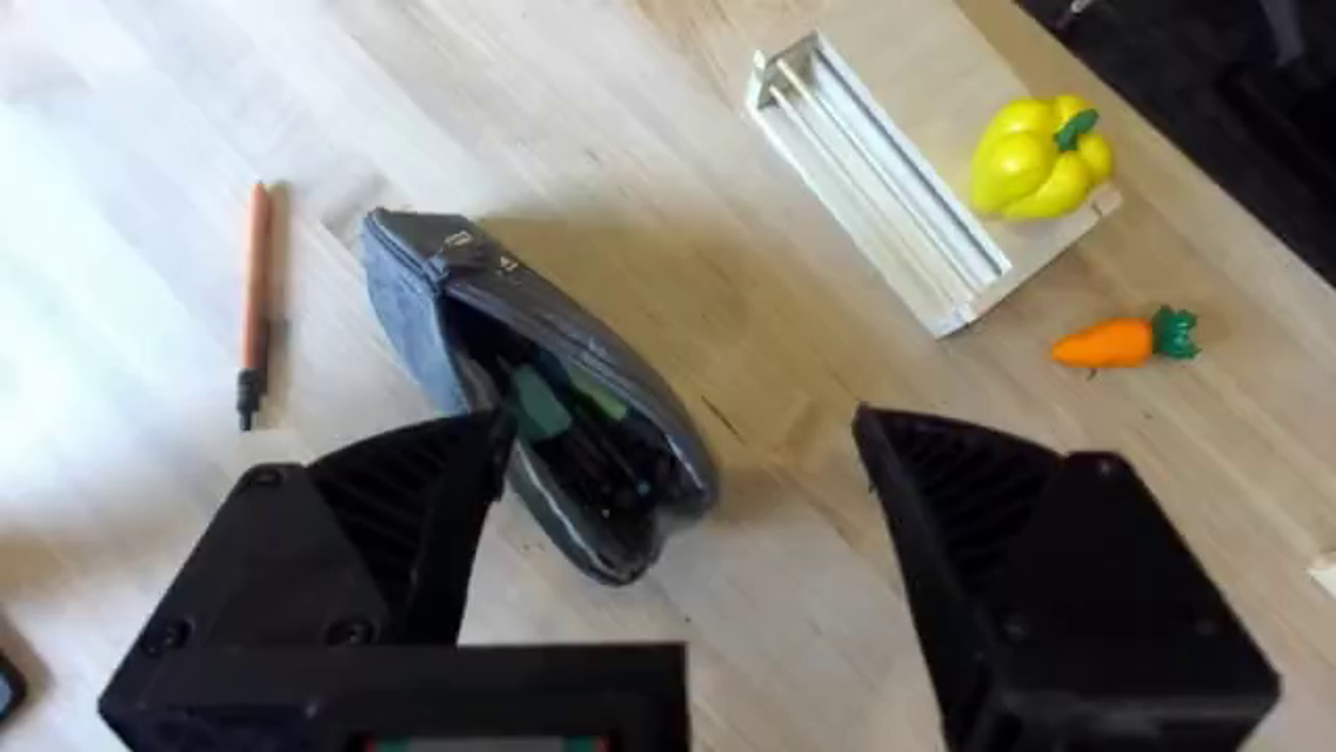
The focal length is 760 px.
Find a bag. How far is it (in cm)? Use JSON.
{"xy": [504, 345], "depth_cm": 40.6}
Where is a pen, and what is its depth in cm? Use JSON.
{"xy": [257, 243], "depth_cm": 46.1}
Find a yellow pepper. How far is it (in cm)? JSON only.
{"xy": [1040, 163], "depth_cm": 35.6}
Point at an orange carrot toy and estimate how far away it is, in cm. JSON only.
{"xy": [1119, 343], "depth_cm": 42.8}
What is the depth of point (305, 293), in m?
0.462
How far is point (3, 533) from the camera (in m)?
0.443
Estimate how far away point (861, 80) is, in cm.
41.5
